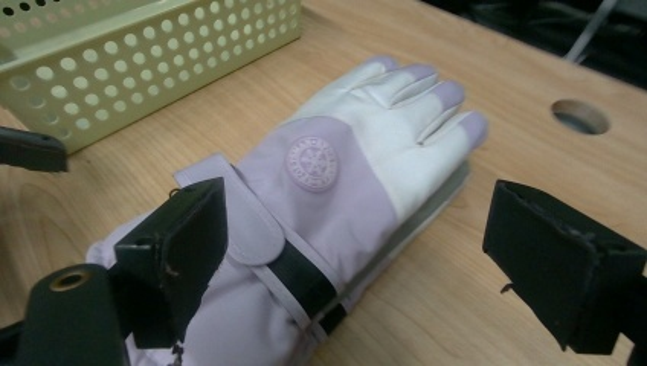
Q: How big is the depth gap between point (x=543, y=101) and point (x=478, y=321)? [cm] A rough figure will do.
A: 13 cm
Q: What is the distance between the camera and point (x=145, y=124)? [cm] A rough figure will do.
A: 29 cm
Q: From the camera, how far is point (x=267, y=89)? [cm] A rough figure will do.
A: 32 cm
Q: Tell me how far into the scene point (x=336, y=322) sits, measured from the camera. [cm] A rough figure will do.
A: 18 cm
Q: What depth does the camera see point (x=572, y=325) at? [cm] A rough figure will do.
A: 6 cm
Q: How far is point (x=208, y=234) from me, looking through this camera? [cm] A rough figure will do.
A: 8 cm
